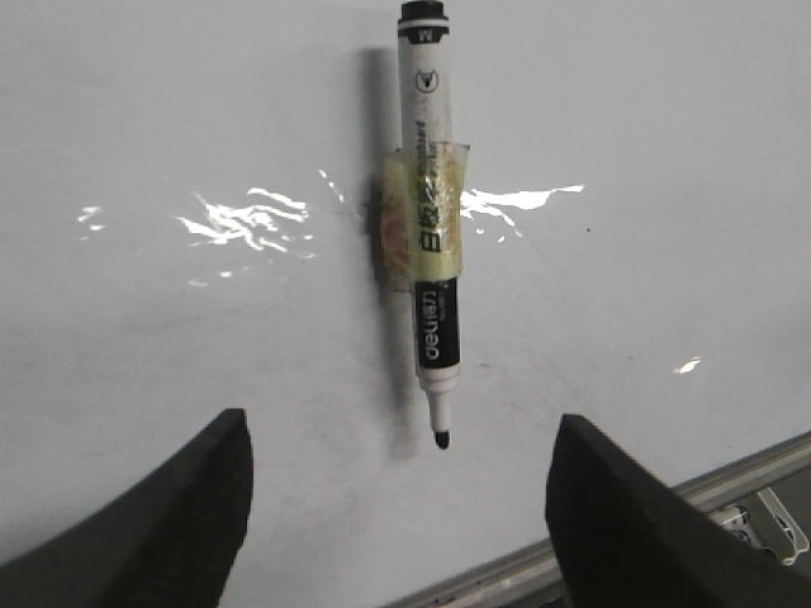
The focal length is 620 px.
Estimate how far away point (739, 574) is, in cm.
6.9
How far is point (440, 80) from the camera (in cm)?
17.8
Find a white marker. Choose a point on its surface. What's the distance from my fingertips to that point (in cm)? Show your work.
Where the fingertips would meet: pixel (404, 456), depth ≈ 11.6 cm
White marker: pixel (435, 243), depth ≈ 18.4 cm
Ahead = object depth - fingertip depth = 18.4 - 11.6 = 6.8 cm
Right of the fingertips ≈ 0.9 cm
Down from the fingertips ≈ -4.3 cm
Total distance = sqrt(ahead^2 + right^2 + down^2) = sqrt(6.8^2 + 0.9^2 + (-4.3)^2) = 8.1 cm
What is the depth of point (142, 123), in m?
0.172
